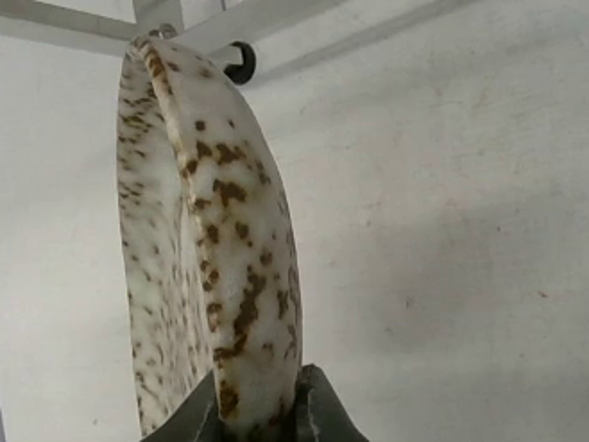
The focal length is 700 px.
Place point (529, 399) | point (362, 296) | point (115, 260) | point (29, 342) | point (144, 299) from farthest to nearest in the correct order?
1. point (29, 342)
2. point (115, 260)
3. point (362, 296)
4. point (529, 399)
5. point (144, 299)

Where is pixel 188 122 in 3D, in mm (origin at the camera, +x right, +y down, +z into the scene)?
(-16, -15, 110)

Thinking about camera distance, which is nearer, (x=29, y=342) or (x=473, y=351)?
(x=473, y=351)

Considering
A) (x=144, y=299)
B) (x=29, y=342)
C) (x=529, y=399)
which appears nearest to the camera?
(x=144, y=299)

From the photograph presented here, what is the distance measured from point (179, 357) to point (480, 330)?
0.161m

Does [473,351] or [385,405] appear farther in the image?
[385,405]

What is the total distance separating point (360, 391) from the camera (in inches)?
14.14

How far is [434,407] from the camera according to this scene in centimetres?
33.1

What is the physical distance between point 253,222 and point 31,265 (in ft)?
1.689

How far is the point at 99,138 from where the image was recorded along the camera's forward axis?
0.504 meters

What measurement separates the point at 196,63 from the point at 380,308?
24.2 centimetres

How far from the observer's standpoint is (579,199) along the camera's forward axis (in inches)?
11.25

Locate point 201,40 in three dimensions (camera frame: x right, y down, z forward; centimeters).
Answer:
(-4.3, -8.2, 33.5)

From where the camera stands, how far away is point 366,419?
358mm

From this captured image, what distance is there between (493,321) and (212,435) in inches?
9.12

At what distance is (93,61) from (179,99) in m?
0.418

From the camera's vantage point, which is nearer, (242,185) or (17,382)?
(242,185)

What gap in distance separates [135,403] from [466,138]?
30.5cm

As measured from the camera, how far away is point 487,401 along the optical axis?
12.31 inches

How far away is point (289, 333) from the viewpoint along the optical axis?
0.114 meters

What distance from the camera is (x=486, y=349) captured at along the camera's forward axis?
12.33 inches

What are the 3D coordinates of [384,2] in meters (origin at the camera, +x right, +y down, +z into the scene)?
(0.042, -0.102, 0.346)

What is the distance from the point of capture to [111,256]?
500mm
